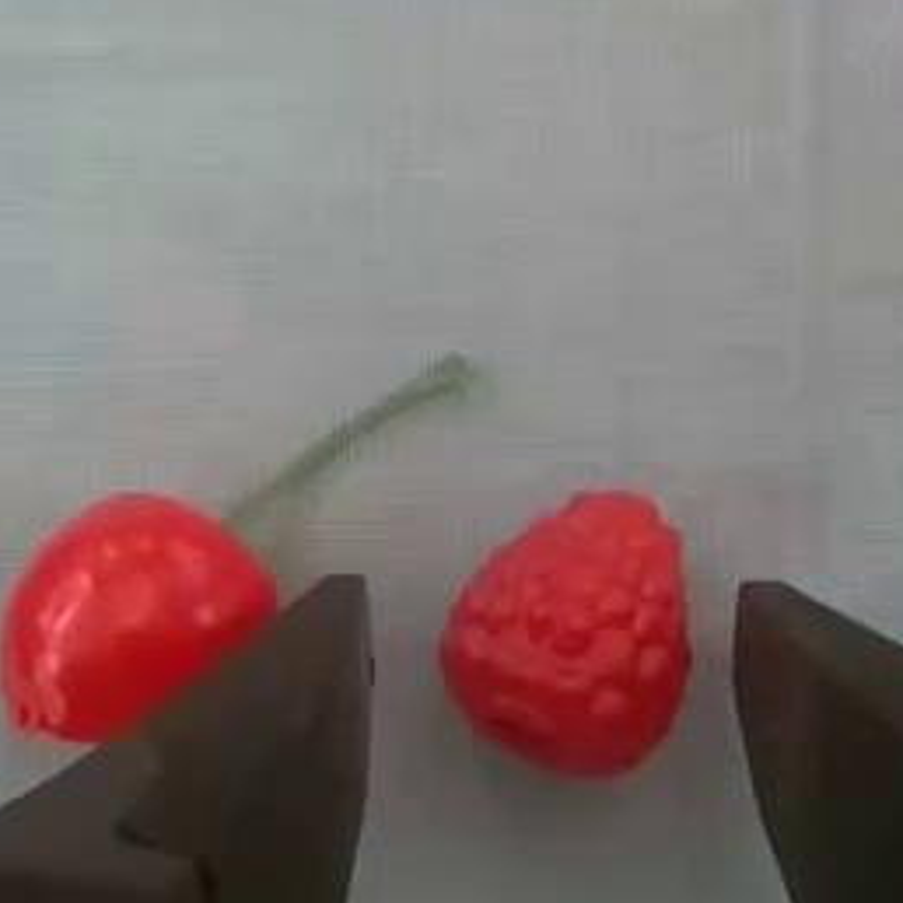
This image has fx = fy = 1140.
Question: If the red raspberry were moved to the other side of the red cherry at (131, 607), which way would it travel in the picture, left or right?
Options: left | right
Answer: left

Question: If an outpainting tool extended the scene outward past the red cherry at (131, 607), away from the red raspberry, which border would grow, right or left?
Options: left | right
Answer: left

